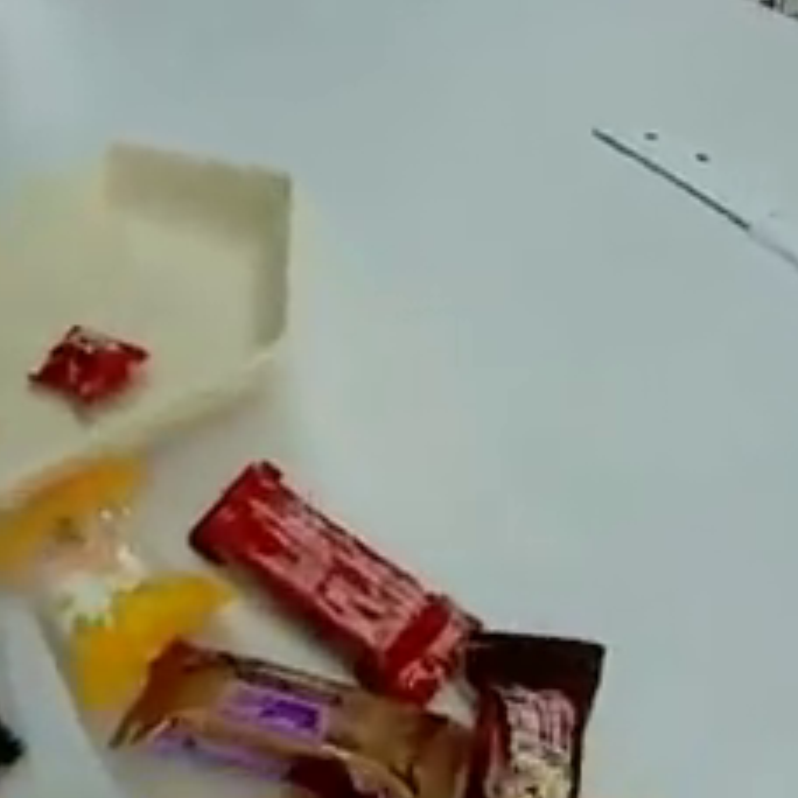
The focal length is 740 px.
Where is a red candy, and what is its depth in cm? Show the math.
Location: (397, 631)
Opposite edges: (304, 623), (365, 546)
Span in pixels = √((365 - 304)² + (623 - 546)²) = 98 px
True span ≈ 2.7 cm
Distance = focal length × true span / span in pixels = 740 × 2.7 / 98 = 20.4 cm
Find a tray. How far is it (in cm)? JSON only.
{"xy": [148, 246], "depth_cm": 30.8}
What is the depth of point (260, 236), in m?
0.30
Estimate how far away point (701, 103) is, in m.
0.48
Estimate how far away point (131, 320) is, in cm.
27.5
